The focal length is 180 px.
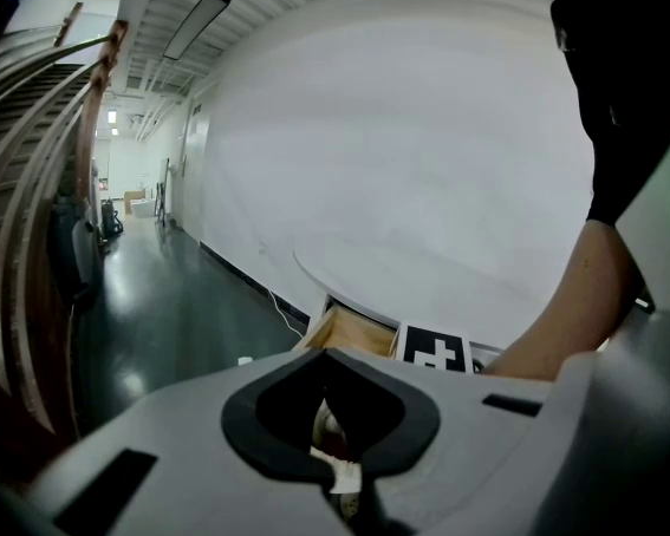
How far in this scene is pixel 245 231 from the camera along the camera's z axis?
4.626ft

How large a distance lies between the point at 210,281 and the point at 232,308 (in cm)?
46.3

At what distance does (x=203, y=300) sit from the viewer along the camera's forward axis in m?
1.21

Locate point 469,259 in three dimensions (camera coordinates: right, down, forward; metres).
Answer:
(0.595, -0.036, 0.693)

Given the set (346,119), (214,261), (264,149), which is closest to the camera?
(346,119)

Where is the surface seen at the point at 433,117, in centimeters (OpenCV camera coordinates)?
(45.7, -67.8, 61.1)

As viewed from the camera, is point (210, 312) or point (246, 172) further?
point (246, 172)

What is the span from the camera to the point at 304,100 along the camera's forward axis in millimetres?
881

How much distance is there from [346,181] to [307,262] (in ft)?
2.40

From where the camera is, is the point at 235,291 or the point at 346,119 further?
the point at 235,291

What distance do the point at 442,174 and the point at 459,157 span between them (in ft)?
0.35

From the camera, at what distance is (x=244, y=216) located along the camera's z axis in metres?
1.38

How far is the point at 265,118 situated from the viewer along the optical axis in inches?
41.67

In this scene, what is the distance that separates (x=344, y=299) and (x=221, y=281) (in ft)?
5.35

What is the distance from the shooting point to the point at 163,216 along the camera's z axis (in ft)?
7.79

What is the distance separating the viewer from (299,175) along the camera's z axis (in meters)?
1.02

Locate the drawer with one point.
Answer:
(355, 332)

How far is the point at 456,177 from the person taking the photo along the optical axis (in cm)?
64.3
